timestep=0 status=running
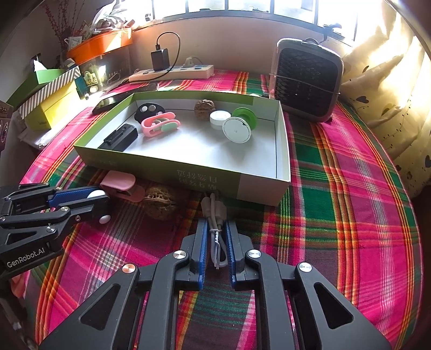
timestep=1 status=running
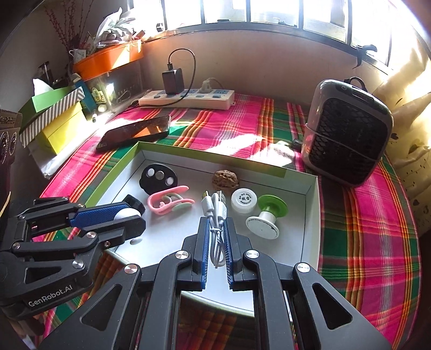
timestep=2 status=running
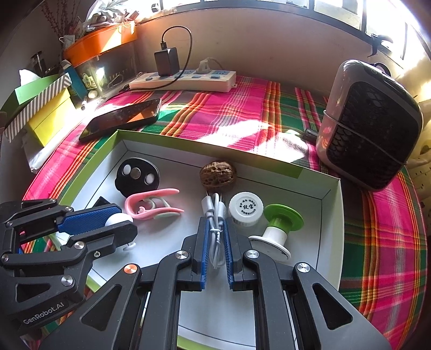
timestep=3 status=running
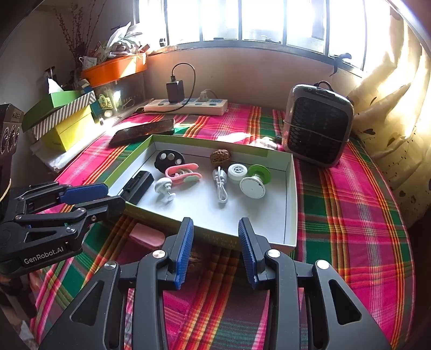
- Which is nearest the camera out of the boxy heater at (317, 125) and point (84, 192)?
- point (84, 192)
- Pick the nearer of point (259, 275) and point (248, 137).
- point (259, 275)
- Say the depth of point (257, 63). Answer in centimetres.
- 41 cm
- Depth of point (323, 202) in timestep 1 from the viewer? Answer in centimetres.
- 18 cm
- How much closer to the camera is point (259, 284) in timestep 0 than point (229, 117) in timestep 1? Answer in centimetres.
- 26 cm
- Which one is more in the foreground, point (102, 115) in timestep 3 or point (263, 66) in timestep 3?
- point (263, 66) in timestep 3
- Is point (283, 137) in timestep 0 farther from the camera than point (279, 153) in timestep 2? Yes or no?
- no
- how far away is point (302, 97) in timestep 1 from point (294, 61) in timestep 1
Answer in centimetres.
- 11 cm
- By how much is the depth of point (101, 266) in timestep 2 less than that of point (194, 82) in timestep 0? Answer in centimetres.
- 24 cm
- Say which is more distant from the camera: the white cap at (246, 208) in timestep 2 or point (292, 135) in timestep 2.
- point (292, 135) in timestep 2
